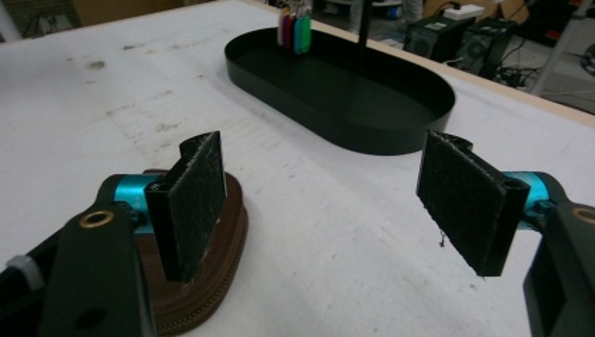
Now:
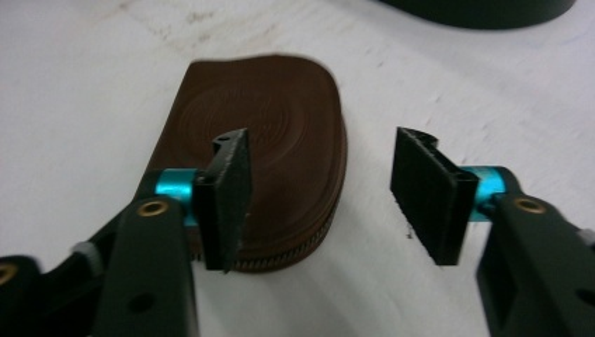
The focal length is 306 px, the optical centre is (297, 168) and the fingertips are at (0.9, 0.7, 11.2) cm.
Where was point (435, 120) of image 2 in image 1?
[321, 222]
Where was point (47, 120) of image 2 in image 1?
[23, 205]
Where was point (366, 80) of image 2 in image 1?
[278, 188]
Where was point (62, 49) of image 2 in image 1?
[50, 146]
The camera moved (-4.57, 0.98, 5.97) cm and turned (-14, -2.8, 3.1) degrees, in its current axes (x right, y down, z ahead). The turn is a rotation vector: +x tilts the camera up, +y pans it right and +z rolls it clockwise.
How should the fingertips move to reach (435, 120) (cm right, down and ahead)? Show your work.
Match in image 1: (321, 222)
Lens distortion: small
Corrected for the turn = (321, 222) rotated by (14, 2.8, -3.1) degrees = (337, 145)
Disparity in x = 337 − 435 = -98 px
Pixels from centre = 337 − 297 = 40 px
Depth = (focal length × move right − pixels from centre × move ahead) ÷ disparity = (306 × (-4.57) − 40 × 5.97) ÷ (-98) = (-1398.42 − 238.8) ÷ (-98) = -1637.22 ÷ (-98) = 16.7 cm
Right of the camera = (x − centre x) × depth ÷ focal length = (435 − 297) × 16.7 ÷ 306 = 7.5 cm
Down from the camera = (y − centre y) × depth ÷ focal length = (120 − 168) × 16.7 ÷ 306 = -2.6 cm
Offset = (right, down, depth) − fingertips = (7.5, -2.6, 16.7) − (0.9, 0.7, 11.2) = (6.6, -3.3, 5.5) cm
Between the fingers? no
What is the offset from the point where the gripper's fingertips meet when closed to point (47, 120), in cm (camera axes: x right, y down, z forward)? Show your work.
Match in image 1: (23, 205)
Lens distortion: small
Corrected for the turn = (23, 205) rotated by (14, 2.8, -3.1) degrees = (50, 144)
Disparity in y = 144 − 120 = 24 px
Pixels from centre = 144 − 168 = -24 px
Depth = (focal length × move down − pixels from centre × move ahead) ÷ disparity = (306 × 0.98 − (-24) × 5.97) ÷ 24 = (299.88 − (-143.28)) ÷ 24 = 443.16 ÷ 24 = 18.5 cm
Right of the camera ≈ -15.3 cm
Down from the camera ≈ -2.9 cm
Offset = (right, down, depth) − fingertips = (-15.3, -2.9, 18.5) − (0.9, 0.7, 11.2) = (-16.2, -3.6, 7.3) cm
Between the fingers? no
